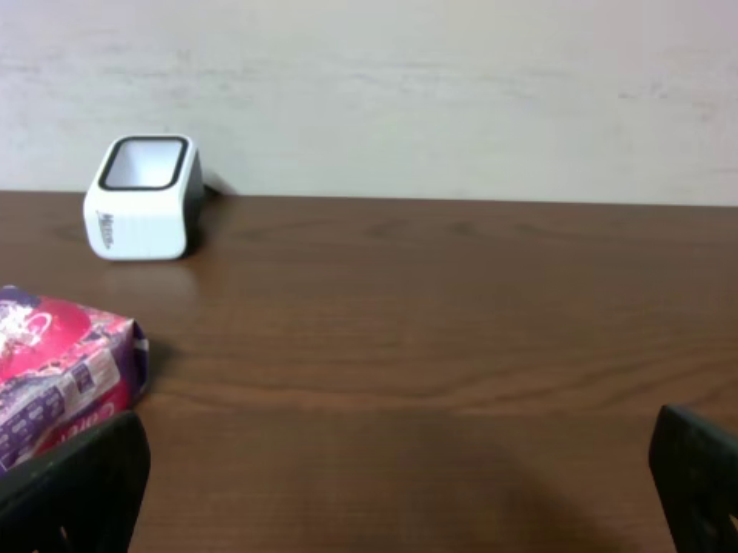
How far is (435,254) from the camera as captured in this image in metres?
0.500

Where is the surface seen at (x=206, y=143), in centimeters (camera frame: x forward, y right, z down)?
(59.2, -18.9, -15.6)

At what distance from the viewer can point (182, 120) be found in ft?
1.899

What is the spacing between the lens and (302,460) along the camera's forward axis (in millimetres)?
290

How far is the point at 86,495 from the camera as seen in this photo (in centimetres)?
7.7

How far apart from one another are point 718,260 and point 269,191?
0.507 meters

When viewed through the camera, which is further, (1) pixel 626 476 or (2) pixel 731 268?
(2) pixel 731 268

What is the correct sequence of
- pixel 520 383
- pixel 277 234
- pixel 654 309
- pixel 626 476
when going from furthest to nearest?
1. pixel 277 234
2. pixel 654 309
3. pixel 520 383
4. pixel 626 476

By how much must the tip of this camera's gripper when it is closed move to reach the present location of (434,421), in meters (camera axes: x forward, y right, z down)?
(0.219, 0.037, 0.057)

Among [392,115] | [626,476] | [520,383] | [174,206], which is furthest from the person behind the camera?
[392,115]

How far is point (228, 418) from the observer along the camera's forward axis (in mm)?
316

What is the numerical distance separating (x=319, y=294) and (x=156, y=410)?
0.531ft

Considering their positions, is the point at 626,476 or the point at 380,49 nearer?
the point at 626,476

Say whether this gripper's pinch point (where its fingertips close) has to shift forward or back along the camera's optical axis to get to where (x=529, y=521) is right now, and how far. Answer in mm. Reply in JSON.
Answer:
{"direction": "forward", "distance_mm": 161}

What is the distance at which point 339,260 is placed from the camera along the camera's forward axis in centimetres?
48.6

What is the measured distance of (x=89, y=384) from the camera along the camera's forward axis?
282 mm

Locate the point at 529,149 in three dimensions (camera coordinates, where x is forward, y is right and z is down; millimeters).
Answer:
(590, 194, -153)

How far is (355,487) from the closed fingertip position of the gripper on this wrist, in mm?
197

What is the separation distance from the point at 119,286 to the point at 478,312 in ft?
1.030

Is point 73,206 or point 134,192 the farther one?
point 73,206

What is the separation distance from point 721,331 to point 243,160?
51.9 centimetres

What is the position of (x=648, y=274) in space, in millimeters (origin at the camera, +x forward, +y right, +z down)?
(471, 272, -2)

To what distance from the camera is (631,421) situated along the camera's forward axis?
1.023 ft

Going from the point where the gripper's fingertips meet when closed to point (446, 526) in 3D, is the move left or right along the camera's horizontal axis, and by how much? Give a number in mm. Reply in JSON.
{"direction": "right", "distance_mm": 36}

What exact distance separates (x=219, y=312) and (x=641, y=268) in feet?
1.312

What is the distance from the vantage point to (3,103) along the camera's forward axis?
0.573 meters

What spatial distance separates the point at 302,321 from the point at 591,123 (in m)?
0.420
